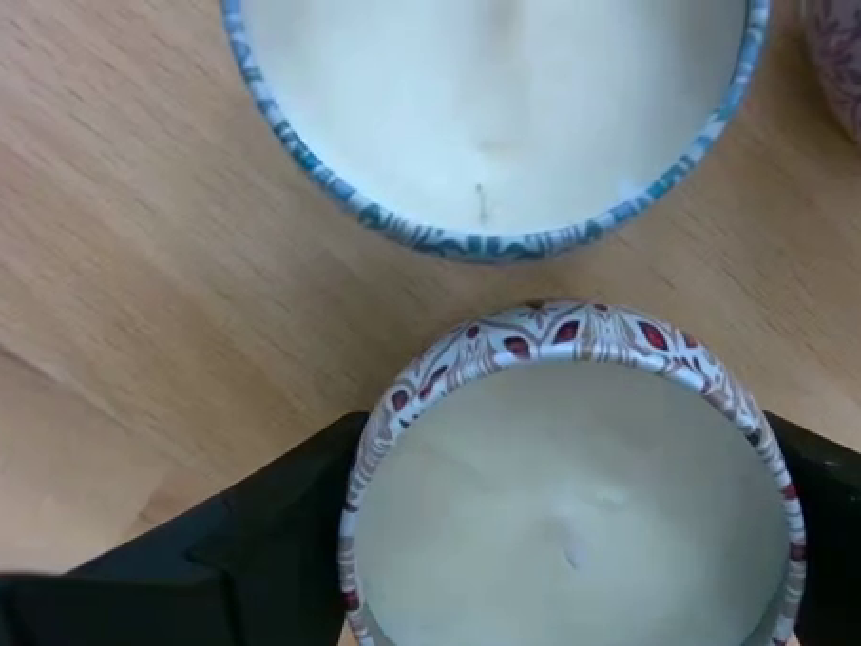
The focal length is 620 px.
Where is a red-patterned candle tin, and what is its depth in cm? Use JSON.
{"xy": [573, 504], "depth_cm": 9.3}
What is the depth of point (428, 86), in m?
0.075
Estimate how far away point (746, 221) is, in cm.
10.8
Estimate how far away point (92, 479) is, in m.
0.159
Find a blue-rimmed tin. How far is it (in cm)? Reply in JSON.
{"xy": [481, 114], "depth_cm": 7.7}
